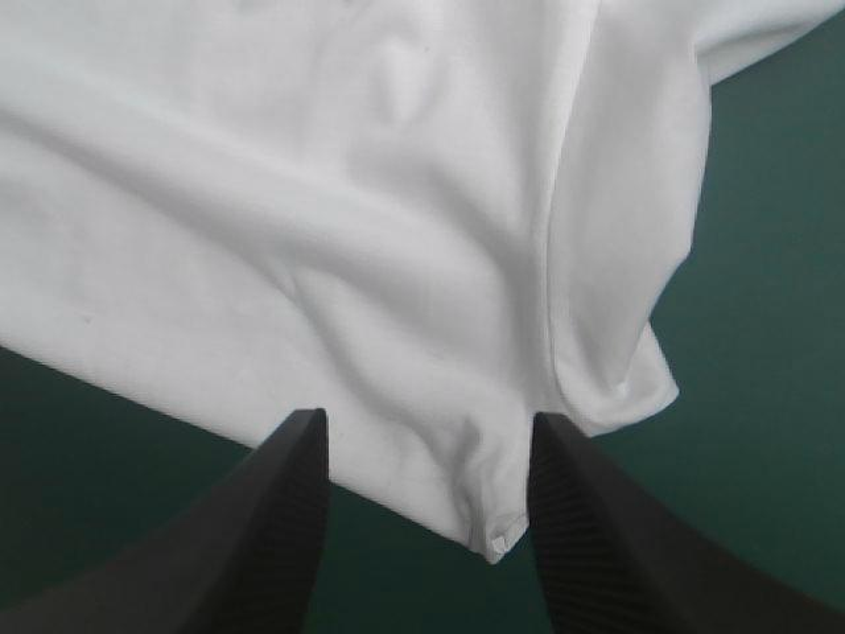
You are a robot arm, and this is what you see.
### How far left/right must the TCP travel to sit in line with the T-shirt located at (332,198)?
In the left-right direction, the T-shirt located at (332,198) is displaced from the claw by 0.035 m to the left.

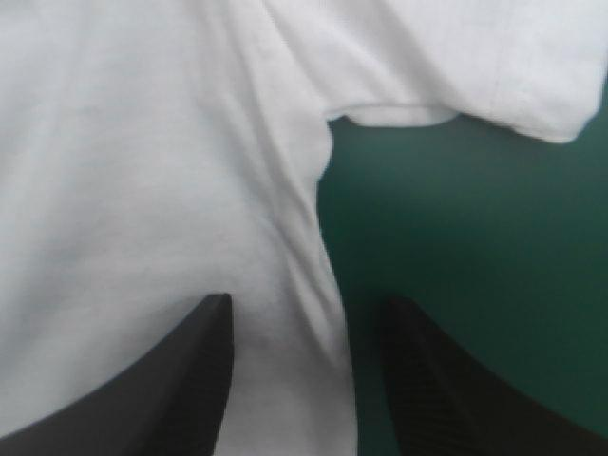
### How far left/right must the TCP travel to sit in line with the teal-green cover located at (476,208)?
In the left-right direction, the teal-green cover located at (476,208) is displaced from the claw by 0.044 m to the right.

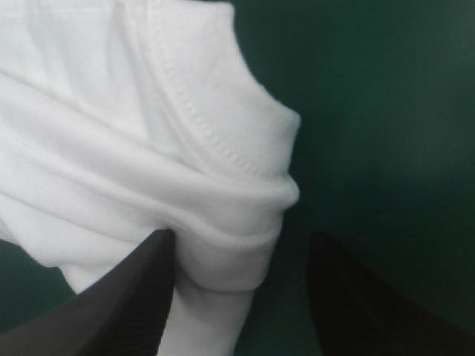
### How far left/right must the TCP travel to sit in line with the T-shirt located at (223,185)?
In the left-right direction, the T-shirt located at (223,185) is displaced from the claw by 0.005 m to the left.

